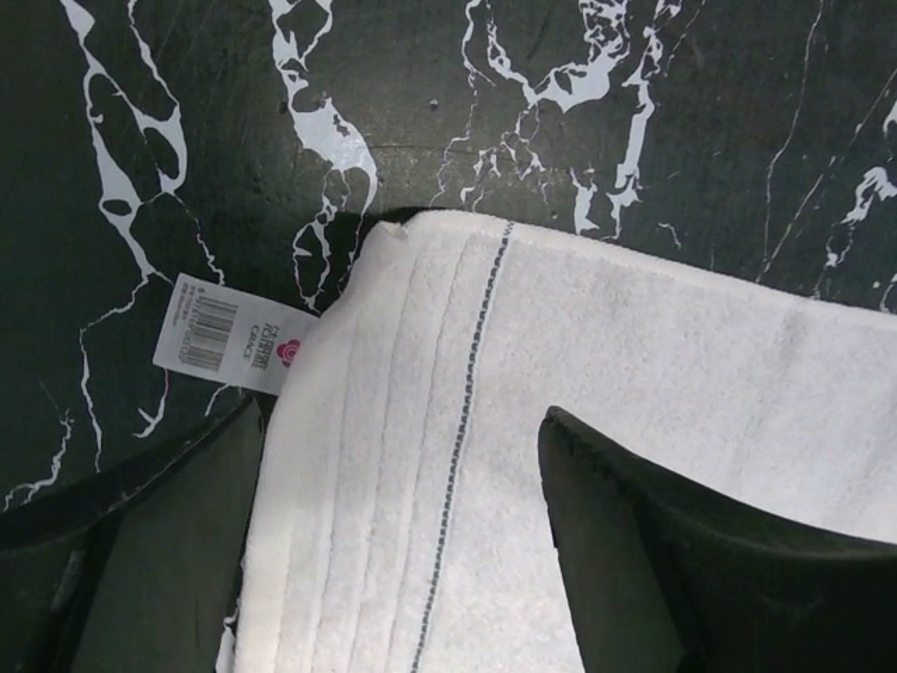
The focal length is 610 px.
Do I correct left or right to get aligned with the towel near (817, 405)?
right
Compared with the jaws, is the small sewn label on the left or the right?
left
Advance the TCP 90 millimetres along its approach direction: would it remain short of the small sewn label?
no
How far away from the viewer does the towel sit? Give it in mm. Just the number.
257
